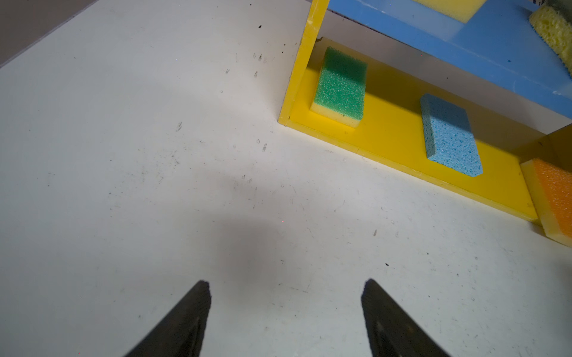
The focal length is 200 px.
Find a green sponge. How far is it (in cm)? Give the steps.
Position in the image: (340, 92)
Endpoints: (318, 80), (364, 93)
Apparent size = √((364 − 318)² + (93 − 80)²) = 48 px
Real size ≈ 6.6 cm
Depth = focal length × real size ÷ apparent size = 200 × 6.6 ÷ 48 = 27.5 cm
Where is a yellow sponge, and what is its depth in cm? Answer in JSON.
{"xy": [459, 14], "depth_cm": 16.1}
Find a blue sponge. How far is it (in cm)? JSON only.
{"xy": [450, 139], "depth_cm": 29.0}
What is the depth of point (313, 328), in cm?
17.7
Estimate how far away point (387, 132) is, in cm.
28.7
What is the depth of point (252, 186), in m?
0.219
